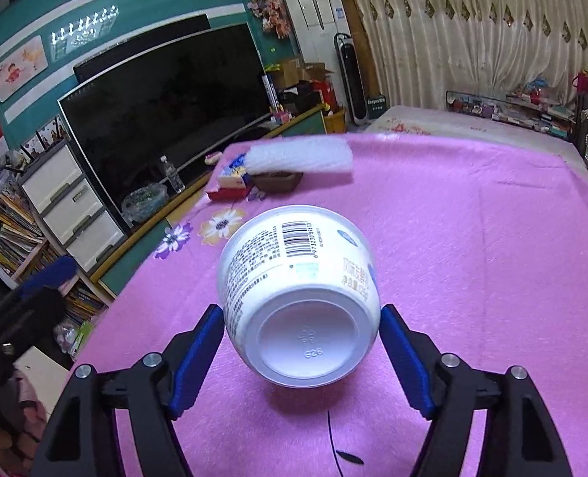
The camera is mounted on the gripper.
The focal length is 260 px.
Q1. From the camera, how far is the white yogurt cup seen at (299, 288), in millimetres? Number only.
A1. 94

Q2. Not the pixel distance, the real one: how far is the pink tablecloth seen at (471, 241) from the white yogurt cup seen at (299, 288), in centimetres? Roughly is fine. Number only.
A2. 20

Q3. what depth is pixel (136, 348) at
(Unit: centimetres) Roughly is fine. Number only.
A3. 22

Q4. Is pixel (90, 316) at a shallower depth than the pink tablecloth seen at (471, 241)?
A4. Nope.

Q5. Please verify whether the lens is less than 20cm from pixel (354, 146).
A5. Nope.

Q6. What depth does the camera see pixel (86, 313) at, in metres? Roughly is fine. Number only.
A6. 1.20

